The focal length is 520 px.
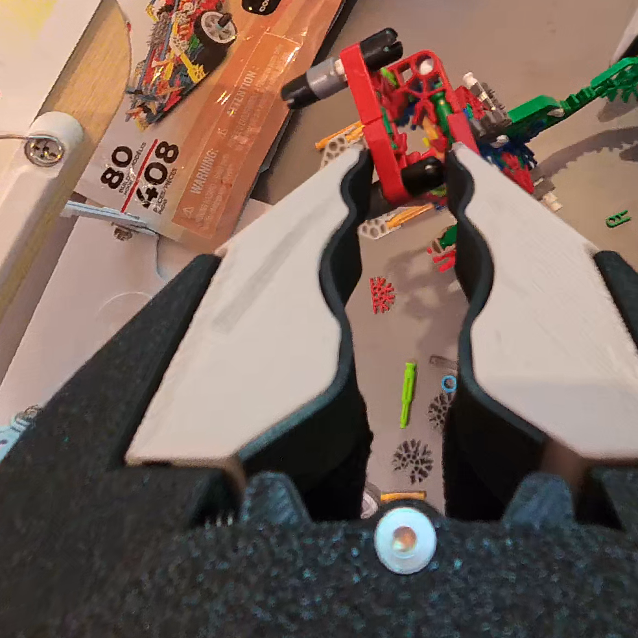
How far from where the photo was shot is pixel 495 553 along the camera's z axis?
0.177 feet

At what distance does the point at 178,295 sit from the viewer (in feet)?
0.305

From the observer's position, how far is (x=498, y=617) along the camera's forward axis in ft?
0.166

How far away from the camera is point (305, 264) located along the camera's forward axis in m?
0.094

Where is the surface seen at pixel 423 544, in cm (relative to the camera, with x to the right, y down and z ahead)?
(1.1, 2.1, 5.7)

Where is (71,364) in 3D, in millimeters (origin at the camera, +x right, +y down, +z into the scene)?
(-159, 23, 404)

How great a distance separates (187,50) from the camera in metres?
0.381

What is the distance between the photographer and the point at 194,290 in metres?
0.093

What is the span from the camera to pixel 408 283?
328 mm

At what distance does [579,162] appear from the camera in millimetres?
289

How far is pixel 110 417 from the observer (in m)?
0.077
